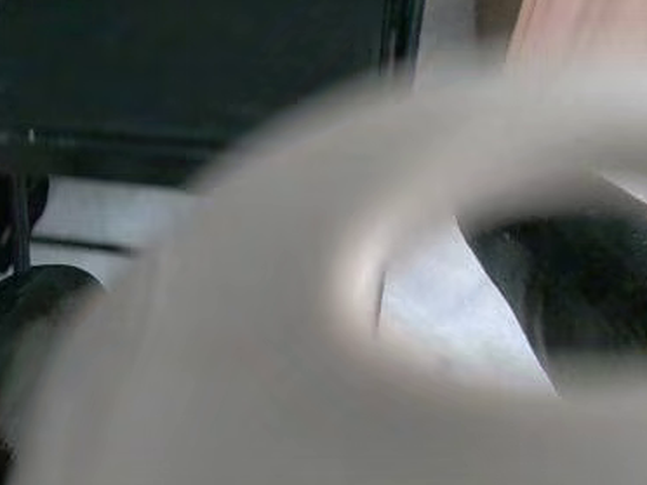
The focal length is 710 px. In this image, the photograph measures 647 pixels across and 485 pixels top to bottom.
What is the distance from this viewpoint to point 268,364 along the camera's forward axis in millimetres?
78

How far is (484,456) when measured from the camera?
0.068 metres

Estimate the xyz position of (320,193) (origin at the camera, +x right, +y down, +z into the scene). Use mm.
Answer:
(-1, -7, 98)

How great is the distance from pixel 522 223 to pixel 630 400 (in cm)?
2.9

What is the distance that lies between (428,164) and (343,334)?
0.032 meters

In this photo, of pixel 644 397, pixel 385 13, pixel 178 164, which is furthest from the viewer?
pixel 385 13

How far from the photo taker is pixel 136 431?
73 mm

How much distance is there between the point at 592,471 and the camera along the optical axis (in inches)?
2.63

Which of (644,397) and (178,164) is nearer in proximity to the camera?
(644,397)

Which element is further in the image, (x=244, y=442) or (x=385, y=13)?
(x=385, y=13)

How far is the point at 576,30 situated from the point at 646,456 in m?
0.978

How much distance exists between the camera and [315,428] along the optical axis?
0.235 ft

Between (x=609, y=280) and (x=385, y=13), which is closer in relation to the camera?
(x=609, y=280)

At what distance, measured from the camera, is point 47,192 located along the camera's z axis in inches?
39.13

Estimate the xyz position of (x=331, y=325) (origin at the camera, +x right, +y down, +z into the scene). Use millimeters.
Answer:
(1, 10, 81)

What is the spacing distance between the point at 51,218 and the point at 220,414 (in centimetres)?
98.2

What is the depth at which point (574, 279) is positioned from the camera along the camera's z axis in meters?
0.080

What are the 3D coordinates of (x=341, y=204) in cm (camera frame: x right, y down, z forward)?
(0.2, -0.5, 9.5)

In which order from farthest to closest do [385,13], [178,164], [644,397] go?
[385,13] > [178,164] > [644,397]

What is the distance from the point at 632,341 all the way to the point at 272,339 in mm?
39

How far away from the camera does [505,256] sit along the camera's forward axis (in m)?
0.098

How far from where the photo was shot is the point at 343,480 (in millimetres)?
68

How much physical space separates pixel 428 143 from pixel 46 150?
47.8 centimetres
